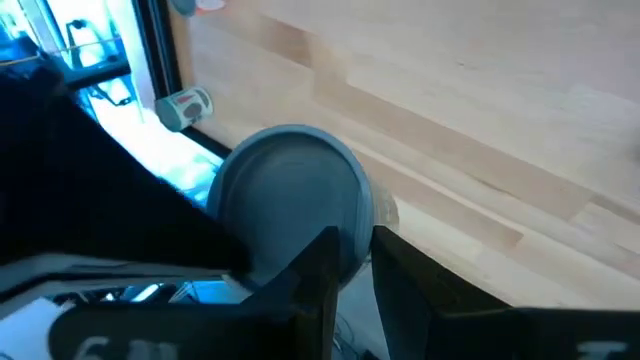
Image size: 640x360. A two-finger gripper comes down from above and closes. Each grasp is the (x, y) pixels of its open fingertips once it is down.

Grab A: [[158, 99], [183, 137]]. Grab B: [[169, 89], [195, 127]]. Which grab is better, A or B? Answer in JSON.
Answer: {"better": "B", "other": "misses"}

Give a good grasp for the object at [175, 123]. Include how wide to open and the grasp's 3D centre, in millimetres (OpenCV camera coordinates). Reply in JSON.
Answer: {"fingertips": [[167, 89], [191, 131]], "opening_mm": 85, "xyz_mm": [-270, -137, 610]}

